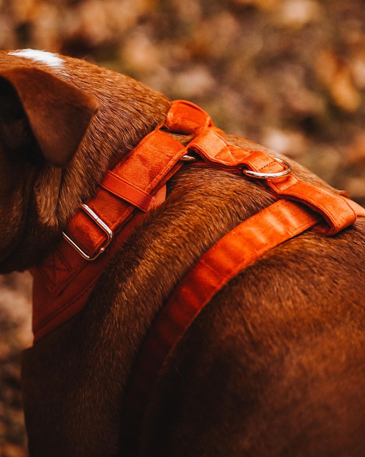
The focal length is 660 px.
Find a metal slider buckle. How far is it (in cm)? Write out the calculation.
Position in the image: (101, 226)
Edges: (85, 259), (98, 217)
Size in pixels = √((98 - 85)² + (259 - 217)²) = 44 px
Real size ≈ 3.1 cm
Depth = focal length × real size / size in pixels = 660 × 3.1 / 44 = 46.5 cm
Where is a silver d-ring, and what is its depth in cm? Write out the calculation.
Position in the image: (269, 174)
Edges: (243, 174), (291, 168)
Size in pixels = √((291 - 243)² + (174 - 168)²) = 48 px
Real size ≈ 3.4 cm
Depth = focal length × real size / size in pixels = 660 × 3.4 / 48 = 46.8 cm
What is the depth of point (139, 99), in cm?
51.8
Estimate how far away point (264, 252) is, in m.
0.453
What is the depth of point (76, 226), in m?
0.482
